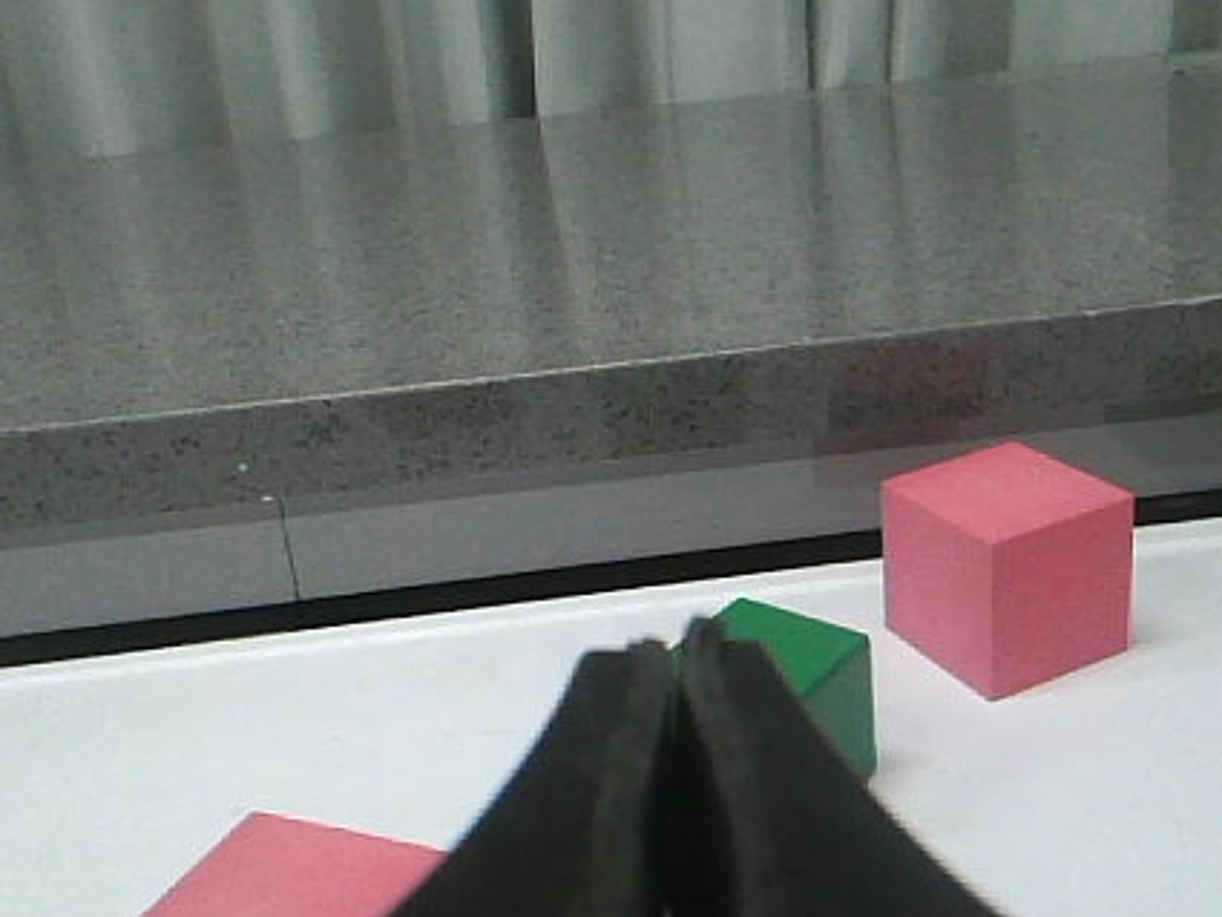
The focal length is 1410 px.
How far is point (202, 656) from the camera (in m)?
0.544
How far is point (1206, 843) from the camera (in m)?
0.400
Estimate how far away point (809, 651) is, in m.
0.417
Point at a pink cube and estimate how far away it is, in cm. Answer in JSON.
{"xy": [1007, 544], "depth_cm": 45.2}
